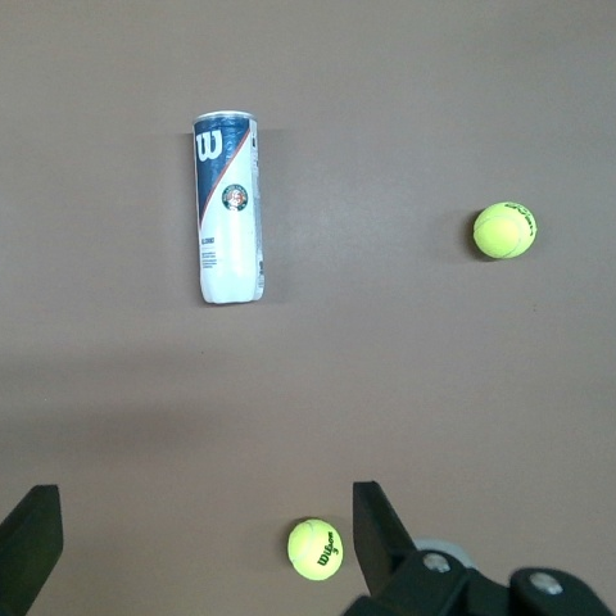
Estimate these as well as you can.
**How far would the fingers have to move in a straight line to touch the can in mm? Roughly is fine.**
Approximately 436 mm

